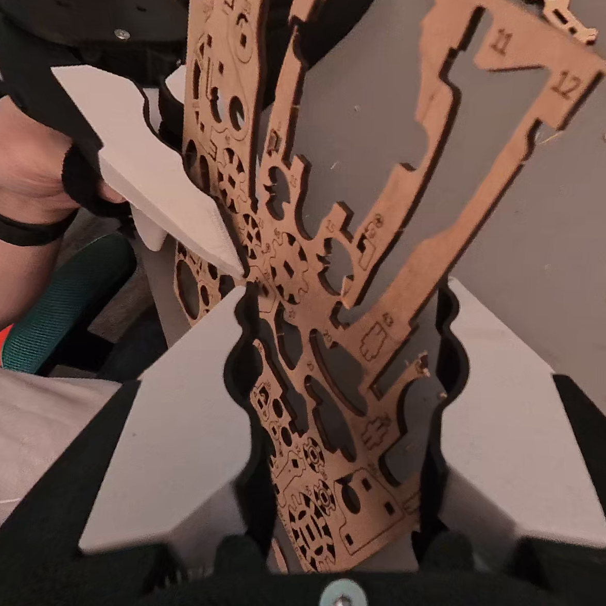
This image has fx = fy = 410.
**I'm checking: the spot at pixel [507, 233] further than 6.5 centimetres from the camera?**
yes

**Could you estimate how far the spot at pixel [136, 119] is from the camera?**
about 16.7 centimetres

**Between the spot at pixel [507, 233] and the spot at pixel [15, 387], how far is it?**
about 34.0 centimetres

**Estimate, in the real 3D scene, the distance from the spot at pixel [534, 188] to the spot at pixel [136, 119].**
about 15.7 centimetres

